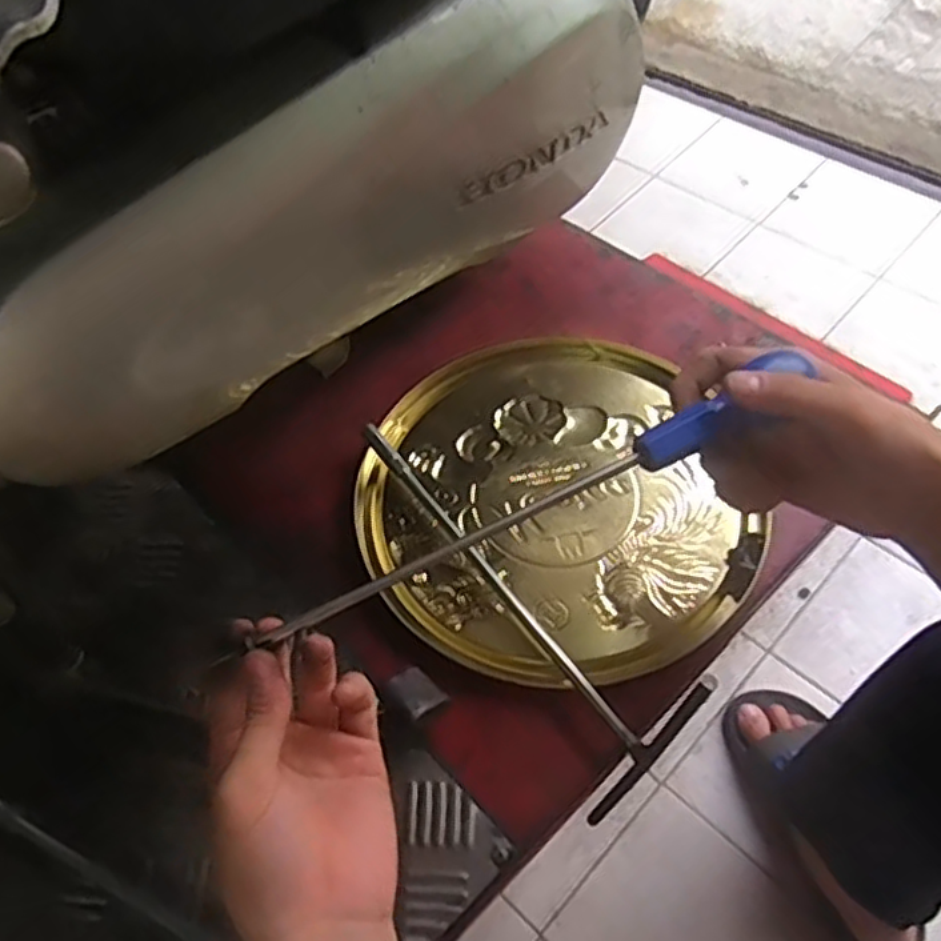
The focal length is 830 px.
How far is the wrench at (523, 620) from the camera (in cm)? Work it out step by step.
Opposite edges: (363, 430), (711, 694)
Actual size across the line of sight ≈ 27.4 cm
Size in the image = √((711 − 363)² + (694 − 430)²) = 437 px
Depth = focal length × actual size / size in the image = 830 × 27.4 / 437 = 52.0 cm
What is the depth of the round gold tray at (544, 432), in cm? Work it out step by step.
Opposite edges: (354, 517), (770, 517)
Actual size across the line of sight ≈ 27.9 cm
Size in the image = 770 − 354 = 416 px
Depth = focal length × actual size / size in the image = 830 × 27.9 / 416 = 55.7 cm
